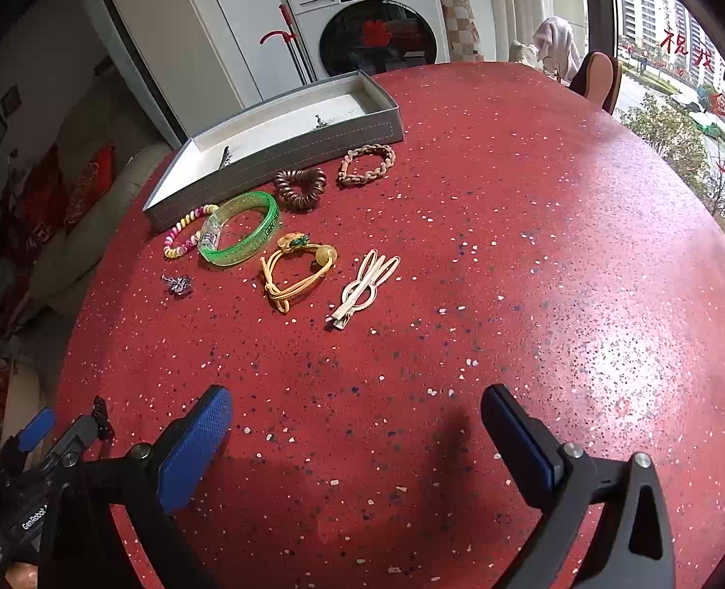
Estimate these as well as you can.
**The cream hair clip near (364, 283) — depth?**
Maybe 169 mm.

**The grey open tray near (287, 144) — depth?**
Maybe 238 mm.

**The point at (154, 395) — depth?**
Maybe 162 mm.

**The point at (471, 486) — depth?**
Maybe 102 mm.

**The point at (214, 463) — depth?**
Maybe 130 mm.

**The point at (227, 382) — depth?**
Maybe 157 mm.

